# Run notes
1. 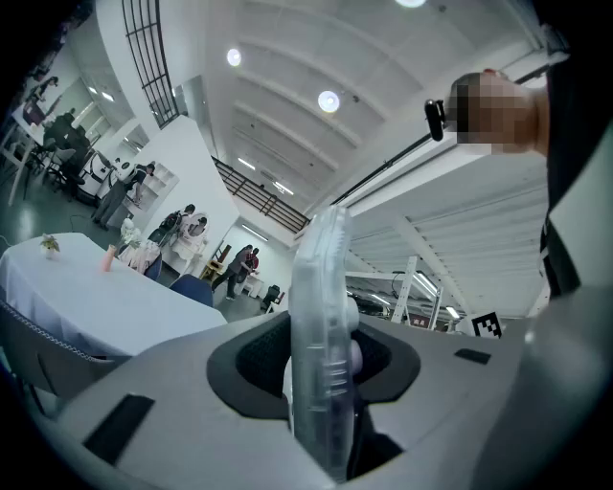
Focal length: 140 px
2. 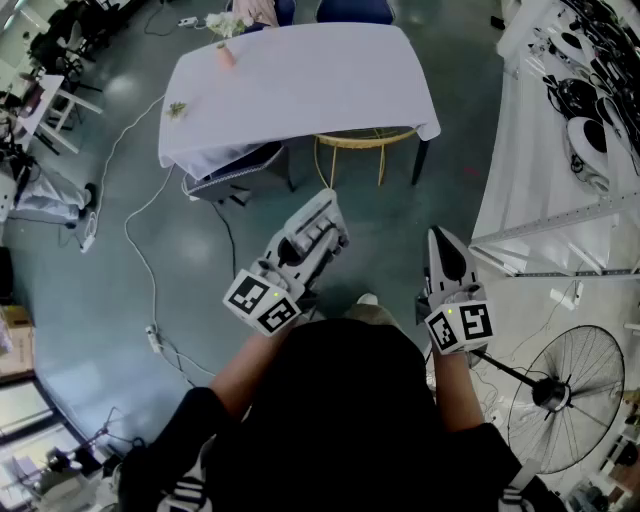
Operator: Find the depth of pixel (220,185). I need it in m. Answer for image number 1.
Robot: 3.12
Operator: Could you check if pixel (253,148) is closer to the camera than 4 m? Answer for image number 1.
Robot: No
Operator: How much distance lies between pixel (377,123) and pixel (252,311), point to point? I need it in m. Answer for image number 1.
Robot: 6.72
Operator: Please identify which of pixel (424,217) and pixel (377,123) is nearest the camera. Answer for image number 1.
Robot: pixel (424,217)
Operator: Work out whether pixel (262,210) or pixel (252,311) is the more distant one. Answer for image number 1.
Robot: pixel (262,210)
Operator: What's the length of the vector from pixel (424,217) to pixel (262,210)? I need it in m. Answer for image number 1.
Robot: 4.89
